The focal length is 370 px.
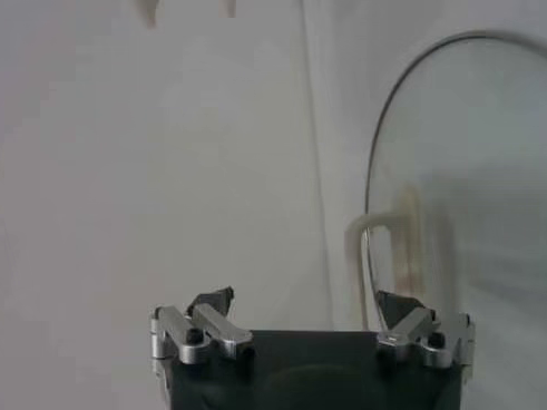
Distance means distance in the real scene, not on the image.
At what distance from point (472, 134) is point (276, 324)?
463 mm

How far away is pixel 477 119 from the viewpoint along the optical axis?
0.20 m

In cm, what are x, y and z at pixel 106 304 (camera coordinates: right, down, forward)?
(-25.7, 15.4, 57.6)

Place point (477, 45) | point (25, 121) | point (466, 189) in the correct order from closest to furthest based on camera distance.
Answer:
point (477, 45) < point (466, 189) < point (25, 121)

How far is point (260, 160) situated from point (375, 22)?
11.89 inches

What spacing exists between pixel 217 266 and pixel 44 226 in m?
0.27

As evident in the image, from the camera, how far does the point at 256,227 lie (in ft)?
1.92

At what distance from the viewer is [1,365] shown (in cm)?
57.1

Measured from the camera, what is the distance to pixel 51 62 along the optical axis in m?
0.56

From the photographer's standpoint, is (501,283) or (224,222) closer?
(501,283)

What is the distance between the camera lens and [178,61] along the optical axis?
572mm

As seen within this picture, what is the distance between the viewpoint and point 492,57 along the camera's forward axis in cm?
18.7

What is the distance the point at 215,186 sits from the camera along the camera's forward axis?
22.83 inches

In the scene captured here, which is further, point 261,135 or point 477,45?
point 261,135

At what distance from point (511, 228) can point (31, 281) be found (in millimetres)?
632

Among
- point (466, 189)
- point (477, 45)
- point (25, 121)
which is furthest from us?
point (25, 121)

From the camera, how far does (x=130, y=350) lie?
1.902 ft

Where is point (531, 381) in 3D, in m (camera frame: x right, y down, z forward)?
(0.141, 0.096, 0.190)

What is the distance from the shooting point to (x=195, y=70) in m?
0.57

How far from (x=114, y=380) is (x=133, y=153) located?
0.35 metres

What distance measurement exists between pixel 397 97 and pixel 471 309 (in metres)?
0.17

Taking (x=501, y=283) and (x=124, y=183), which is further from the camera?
(x=124, y=183)

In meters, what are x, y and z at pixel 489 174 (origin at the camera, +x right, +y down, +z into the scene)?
(0.123, -0.017, 0.201)
